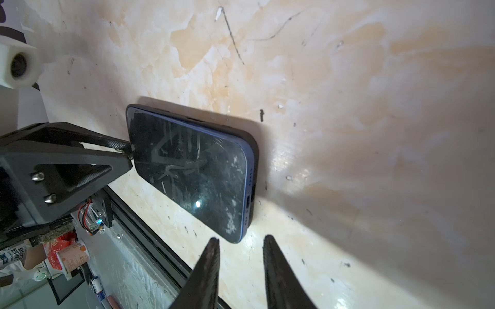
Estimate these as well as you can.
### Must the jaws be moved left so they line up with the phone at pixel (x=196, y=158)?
Yes

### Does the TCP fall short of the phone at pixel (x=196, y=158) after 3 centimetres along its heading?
Yes

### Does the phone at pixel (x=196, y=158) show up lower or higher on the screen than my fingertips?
Higher

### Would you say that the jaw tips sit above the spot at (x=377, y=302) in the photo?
Yes

